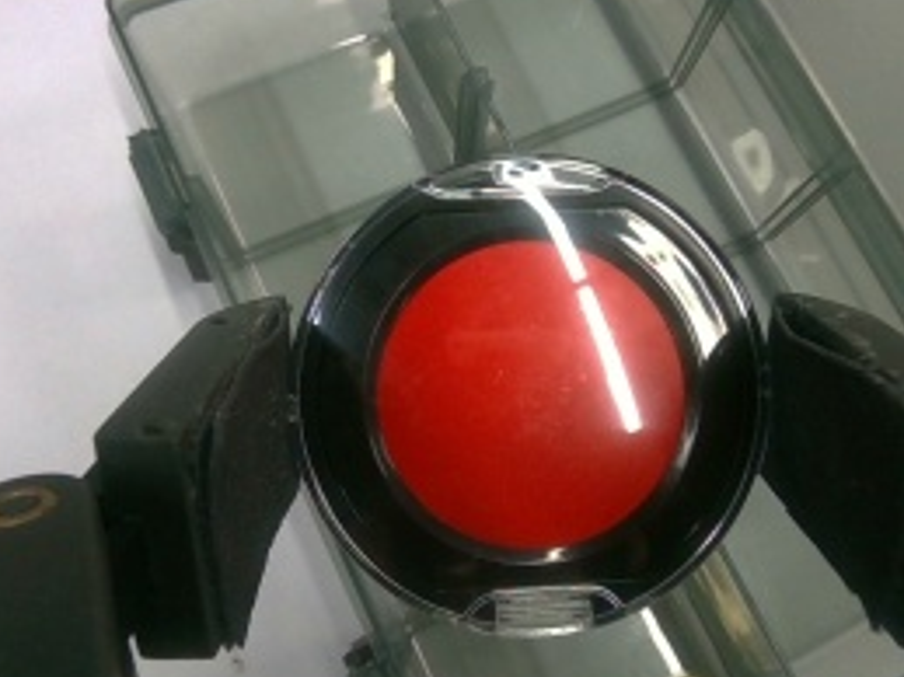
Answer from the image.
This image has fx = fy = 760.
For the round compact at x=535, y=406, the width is 5.5 centimetres.
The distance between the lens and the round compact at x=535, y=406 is 8.4 centimetres.
